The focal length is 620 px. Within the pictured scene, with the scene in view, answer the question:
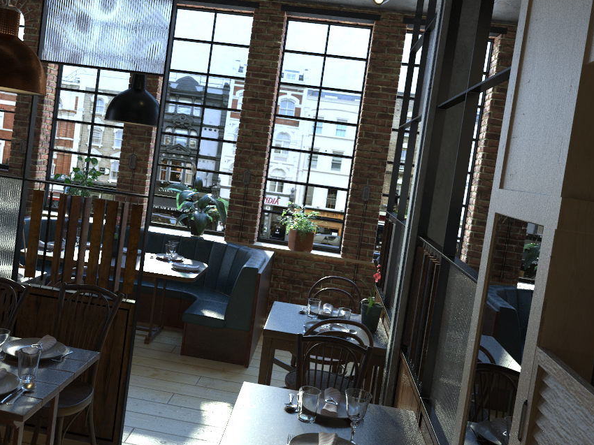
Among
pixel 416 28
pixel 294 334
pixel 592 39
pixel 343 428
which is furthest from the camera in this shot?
pixel 416 28

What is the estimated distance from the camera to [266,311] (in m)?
6.35

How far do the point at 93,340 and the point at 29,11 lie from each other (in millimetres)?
4538

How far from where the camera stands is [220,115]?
6.53 metres

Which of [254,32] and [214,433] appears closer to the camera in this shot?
[214,433]

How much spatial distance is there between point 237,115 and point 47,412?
4.27m

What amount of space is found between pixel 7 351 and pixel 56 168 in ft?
14.6

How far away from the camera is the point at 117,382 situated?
342 cm

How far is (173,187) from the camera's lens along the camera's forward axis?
628cm

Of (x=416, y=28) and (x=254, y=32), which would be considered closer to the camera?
(x=416, y=28)

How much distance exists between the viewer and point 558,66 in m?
1.49

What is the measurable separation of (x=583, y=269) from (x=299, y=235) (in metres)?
4.92

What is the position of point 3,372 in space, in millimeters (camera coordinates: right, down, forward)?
(-1140, 585, 2349)

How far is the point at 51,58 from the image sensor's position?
3.29 meters

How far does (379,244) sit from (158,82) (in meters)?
2.87

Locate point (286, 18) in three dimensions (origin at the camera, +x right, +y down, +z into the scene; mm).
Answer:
(-110, -2136, 6361)

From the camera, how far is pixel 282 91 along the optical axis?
6.48 metres

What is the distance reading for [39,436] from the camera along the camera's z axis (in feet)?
11.2

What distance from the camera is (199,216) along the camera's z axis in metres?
6.13

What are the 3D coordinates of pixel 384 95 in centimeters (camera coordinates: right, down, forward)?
(87, -127, 614)

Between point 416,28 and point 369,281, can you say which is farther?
point 369,281

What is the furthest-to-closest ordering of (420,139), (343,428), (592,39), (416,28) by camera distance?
1. (416,28)
2. (420,139)
3. (343,428)
4. (592,39)

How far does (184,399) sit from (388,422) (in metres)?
2.08
